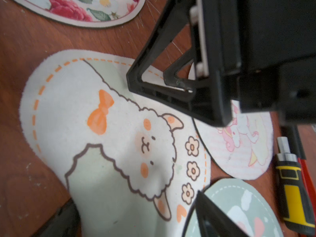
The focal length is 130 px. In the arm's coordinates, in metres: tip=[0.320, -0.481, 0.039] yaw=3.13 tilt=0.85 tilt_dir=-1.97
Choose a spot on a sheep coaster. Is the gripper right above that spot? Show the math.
Sheep coaster: pixel (96, 126)
Where the gripper would land: (130, 191)
Gap right in the image ≈ -0.033 m
Gap up in the image ≈ 0.047 m
Image right, in the arm's axes = (cos(yaw), sin(yaw)) = (cos(3.13), sin(3.13)) = (-1.000, 0.012)
Image up, in the arm's axes = (-sin(yaw), cos(yaw)) = (-0.012, -1.000)
Move = gap right × image right + gap up × image up = -0.033 × (-1.000, 0.012) + 0.047 × (-0.012, -1.000) = (0.032, -0.047) m
Target = tip + move = (0.320, -0.481) + (0.032, -0.047) = (0.352, -0.528) m
Length of the move = √(0.032² + (-0.047)²) = 0.057 m
Lined up (within 0.02 m)? 0.057 ≥ 0.02, so no
